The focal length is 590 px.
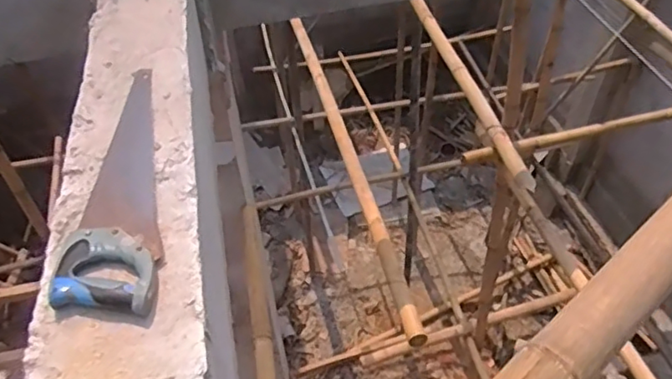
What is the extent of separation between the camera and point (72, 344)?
2.410 ft

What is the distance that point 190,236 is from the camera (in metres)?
0.836

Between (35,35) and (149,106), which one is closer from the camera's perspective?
(149,106)

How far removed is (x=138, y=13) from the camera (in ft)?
4.081

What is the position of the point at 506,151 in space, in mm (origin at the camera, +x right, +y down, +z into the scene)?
(672, -149, 2277)

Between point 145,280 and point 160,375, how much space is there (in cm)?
12.2

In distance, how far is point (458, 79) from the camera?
2815 millimetres

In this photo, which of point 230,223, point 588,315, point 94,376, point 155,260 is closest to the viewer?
point 588,315

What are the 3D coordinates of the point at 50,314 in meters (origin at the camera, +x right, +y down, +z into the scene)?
(-0.356, 0.155, 0.754)

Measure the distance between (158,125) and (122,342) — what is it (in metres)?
0.390

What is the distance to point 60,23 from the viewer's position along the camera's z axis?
60.27 inches

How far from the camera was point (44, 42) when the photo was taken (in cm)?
156.0

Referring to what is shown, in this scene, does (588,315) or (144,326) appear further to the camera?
(144,326)

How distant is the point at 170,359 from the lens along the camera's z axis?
2.330 ft

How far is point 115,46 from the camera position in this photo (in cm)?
115.9

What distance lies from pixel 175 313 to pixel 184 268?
0.210 ft

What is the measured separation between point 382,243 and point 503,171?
1.934 feet

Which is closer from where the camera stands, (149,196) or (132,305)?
(132,305)

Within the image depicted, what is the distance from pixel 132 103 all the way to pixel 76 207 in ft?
0.754

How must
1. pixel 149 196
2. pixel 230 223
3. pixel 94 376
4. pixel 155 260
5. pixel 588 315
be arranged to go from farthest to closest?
pixel 230 223 > pixel 149 196 > pixel 155 260 > pixel 94 376 > pixel 588 315

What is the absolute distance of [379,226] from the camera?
2215mm

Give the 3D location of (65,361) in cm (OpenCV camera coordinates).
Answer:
(-32.0, 20.3, 71.8)

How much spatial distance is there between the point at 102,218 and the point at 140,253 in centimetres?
12.0
